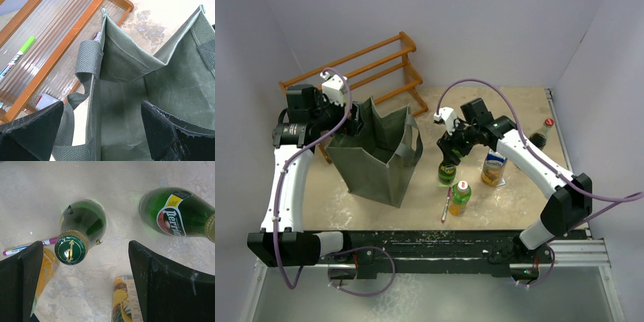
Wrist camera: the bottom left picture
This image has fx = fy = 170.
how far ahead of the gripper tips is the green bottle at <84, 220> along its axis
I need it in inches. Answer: ~1.5 inches
